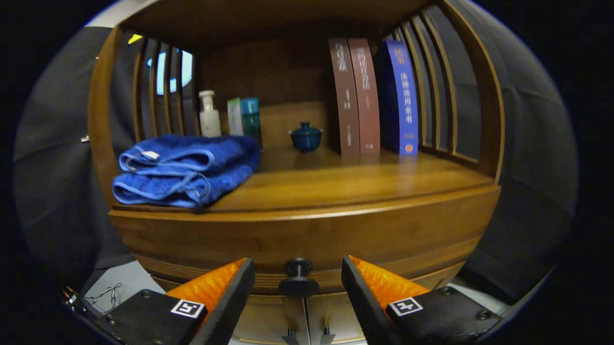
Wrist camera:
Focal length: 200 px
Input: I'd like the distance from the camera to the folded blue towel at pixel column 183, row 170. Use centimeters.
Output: ~17.7 centimeters
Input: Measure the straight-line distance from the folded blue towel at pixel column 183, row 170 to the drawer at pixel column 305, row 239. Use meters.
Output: ~0.147 meters
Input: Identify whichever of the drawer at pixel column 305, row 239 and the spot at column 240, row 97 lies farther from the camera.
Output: The spot at column 240, row 97
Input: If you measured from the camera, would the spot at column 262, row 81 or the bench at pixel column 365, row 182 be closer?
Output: The bench at pixel column 365, row 182
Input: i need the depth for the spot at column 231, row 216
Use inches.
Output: ~6.4 inches
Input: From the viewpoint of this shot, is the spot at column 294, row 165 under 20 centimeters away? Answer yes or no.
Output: No
